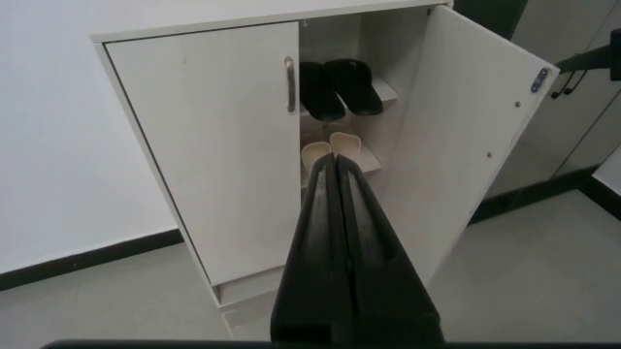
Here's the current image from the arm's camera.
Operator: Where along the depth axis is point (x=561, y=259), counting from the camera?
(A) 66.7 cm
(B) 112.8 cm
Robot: B
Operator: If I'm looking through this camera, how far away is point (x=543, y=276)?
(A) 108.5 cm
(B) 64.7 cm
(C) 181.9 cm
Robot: A
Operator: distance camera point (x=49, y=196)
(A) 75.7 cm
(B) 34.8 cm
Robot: A
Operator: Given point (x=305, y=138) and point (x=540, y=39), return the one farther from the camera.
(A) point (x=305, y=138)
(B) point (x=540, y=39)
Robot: A
